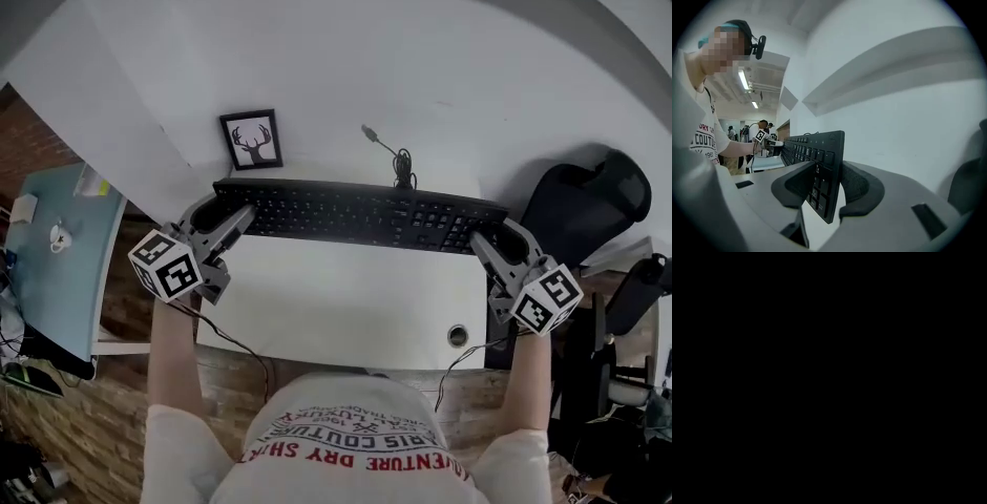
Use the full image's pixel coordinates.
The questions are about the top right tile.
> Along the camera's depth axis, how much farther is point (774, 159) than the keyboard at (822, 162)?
Approx. 33.2in
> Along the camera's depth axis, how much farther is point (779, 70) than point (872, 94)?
Approx. 55.9in
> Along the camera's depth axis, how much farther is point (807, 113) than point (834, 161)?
Approx. 25.3in
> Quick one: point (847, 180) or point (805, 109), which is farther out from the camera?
Point (805, 109)
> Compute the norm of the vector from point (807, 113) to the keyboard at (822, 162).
Approx. 27.0in
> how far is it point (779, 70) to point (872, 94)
Approx. 108.1in
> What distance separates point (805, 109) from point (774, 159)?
Approx. 37.5in
